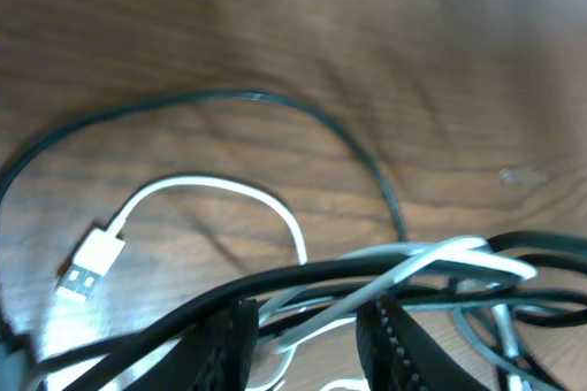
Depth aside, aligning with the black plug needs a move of 11.2 cm to the left and 4.9 cm down.
